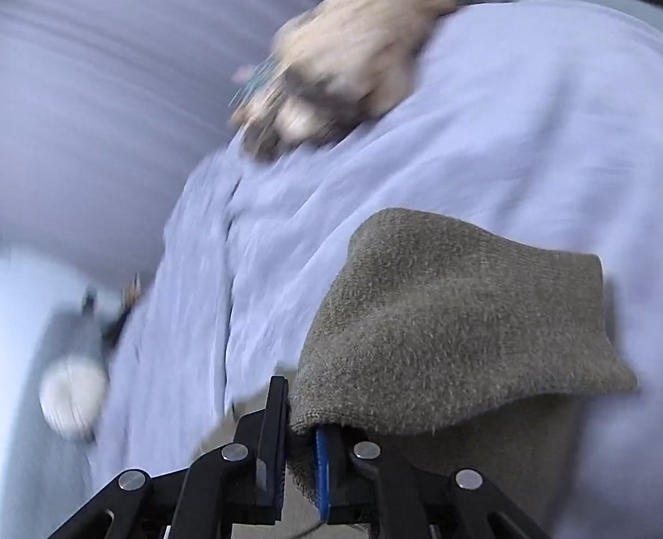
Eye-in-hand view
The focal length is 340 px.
Judging from the image, how far is the spot at pixel [300, 268] from the spot at pixel [396, 148]?
1: 0.351 meters
2: 0.207 meters
-> 2: 0.207 meters
Which one's further back, the spot at pixel [368, 164] or the spot at pixel [399, 383]?
1: the spot at pixel [368, 164]
2: the spot at pixel [399, 383]
-> 1: the spot at pixel [368, 164]
So how far is the spot at pixel [399, 383] from the spot at pixel [37, 315]?
1: 2.127 meters
2: 1.135 meters
3: 0.606 meters
-> 1: 2.127 meters
